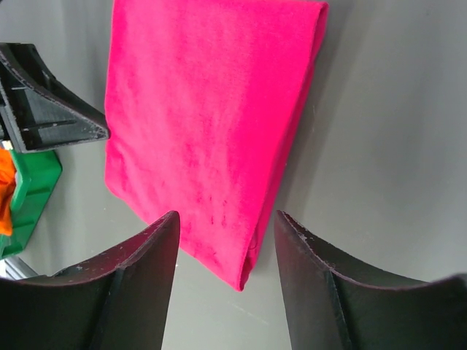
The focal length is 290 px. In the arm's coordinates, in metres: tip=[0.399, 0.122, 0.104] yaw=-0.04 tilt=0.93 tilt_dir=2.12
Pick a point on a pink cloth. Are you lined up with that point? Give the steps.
Pink cloth: at (209, 78)
Spot straight below the gripper: (296, 190)
Error right in the image ≈ -0.059 m
Error up in the image ≈ 0.085 m
Image right, in the arm's axes = (cos(yaw), sin(yaw)) = (cos(-0.04), sin(-0.04)) = (0.999, -0.040)
Image up, in the arm's axes = (-sin(yaw), cos(yaw)) = (0.040, 0.999)
Move = error right * image right + error up * image up = -0.059 * (0.999, -0.040) + 0.085 * (0.040, 0.999) = (-0.056, 0.087) m
Goal = tip + move = (0.399, 0.122) + (-0.056, 0.087) = (0.343, 0.209) m
Distance to move = sqrt((-0.056)^2 + 0.087^2) = 0.103 m
Lined up (within 0.02 m)? 0.103 >= 0.02, so no
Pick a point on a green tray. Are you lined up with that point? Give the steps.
Green tray: at (38, 169)
Spot straight below the gripper: (296, 190)
Error right in the image ≈ -0.395 m
Error up in the image ≈ -0.011 m (measured in the arm's xy plane; from this camera angle, the point appears above the landing spot)
Image right, in the arm's axes = (cos(yaw), sin(yaw)) = (cos(-0.04), sin(-0.04)) = (0.999, -0.040)
Image up, in the arm's axes = (-sin(yaw), cos(yaw)) = (0.040, 0.999)
Move = error right * image right + error up * image up = -0.395 * (0.999, -0.040) + (-0.011) * (0.040, 0.999) = (-0.395, 0.005) m
Goal = tip + move = (0.399, 0.122) + (-0.395, 0.005) = (0.004, 0.127) m
Distance to move = sqrt((-0.395)^2 + 0.005^2) = 0.395 m
Lined up (within 0.02 m)? 0.395 >= 0.02, so no
